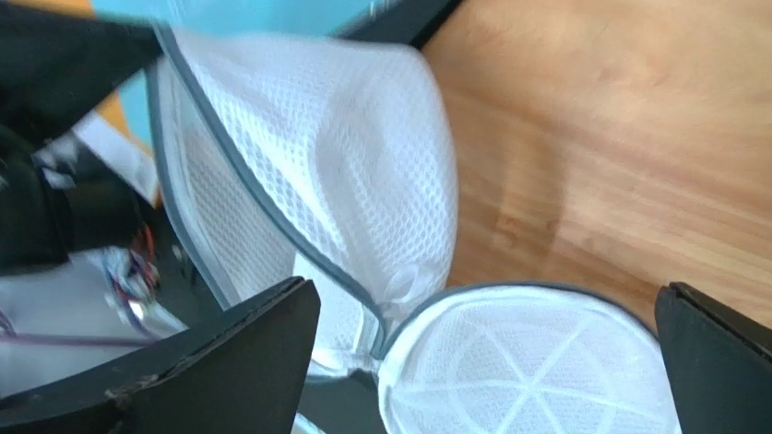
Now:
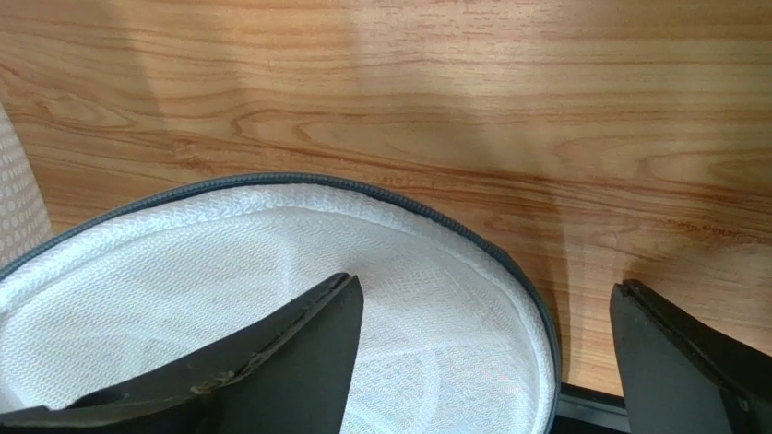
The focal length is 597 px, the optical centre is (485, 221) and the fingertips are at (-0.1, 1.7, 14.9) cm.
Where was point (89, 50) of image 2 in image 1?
[478, 153]
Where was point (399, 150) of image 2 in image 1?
[642, 271]
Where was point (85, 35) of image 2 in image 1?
[481, 145]
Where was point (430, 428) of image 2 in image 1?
out of view
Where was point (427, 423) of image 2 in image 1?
out of view
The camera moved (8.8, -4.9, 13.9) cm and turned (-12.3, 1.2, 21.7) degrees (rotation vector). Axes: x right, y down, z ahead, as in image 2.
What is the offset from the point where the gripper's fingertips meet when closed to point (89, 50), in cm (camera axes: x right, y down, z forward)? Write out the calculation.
In image 1: (478, 153)
Lens distortion: small
With the camera's turn undone = (478, 153) rotated by (12.3, -1.2, -21.7) degrees = (414, 31)
Disparity in x = 414 − 89 = 325 px
Pixels from centre = 414 − 485 = -71 px
Depth = (focal length × move right − pixels from centre × move ahead) ÷ disparity = (597 × 8.8 − (-71) × 13.9) ÷ 325 = (5253.6 − (-986.9)) ÷ 325 = 6240.5 ÷ 325 = 19.2 cm
Right of the camera ≈ -12.9 cm
Down from the camera ≈ -5.6 cm
Offset = (right, down, depth) − fingertips = (-12.9, -5.6, 19.2) − (-0.1, 1.7, 14.9) = (-12.8, -7.3, 4.3) cm
Between the fingers? no
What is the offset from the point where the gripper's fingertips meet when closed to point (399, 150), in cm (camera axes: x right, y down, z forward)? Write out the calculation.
In image 1: (642, 271)
Lens distortion: small
With the camera's turn undone = (642, 271) rotated by (12.3, -1.2, -21.7) degrees = (614, 85)
Disparity in x = 614 − 399 = 215 px
Pixels from centre = 614 − 485 = 129 px
Depth = (focal length × move right − pixels from centre × move ahead) ÷ disparity = (597 × 8.8 − 129 × 13.9) ÷ 215 = (5253.6 − 1793.1) ÷ 215 = 3460.5 ÷ 215 = 16.1 cm
Right of the camera = (x − centre x) × depth ÷ focal length = (399 − 485) × 16.1 ÷ 597 = -2.3 cm
Down from the camera = (y − centre y) × depth ÷ focal length = (150 − 221) × 16.1 ÷ 597 = -1.9 cm
Offset = (right, down, depth) − fingertips = (-2.3, -1.9, 16.1) − (-0.1, 1.7, 14.9) = (-2.2, -3.6, 1.2) cm
Between the fingers? no
